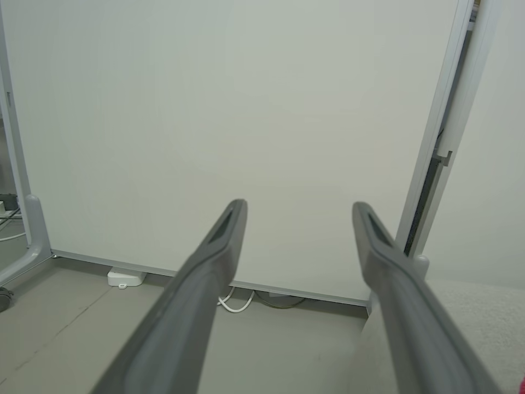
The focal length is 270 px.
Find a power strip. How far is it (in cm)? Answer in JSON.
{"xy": [124, 276], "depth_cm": 76.0}
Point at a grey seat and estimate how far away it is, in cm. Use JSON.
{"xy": [500, 323], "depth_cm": 30.1}
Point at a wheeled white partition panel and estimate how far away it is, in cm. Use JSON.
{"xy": [216, 137], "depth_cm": 59.7}
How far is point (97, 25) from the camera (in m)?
0.537
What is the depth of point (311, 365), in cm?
61.1
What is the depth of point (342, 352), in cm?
65.3
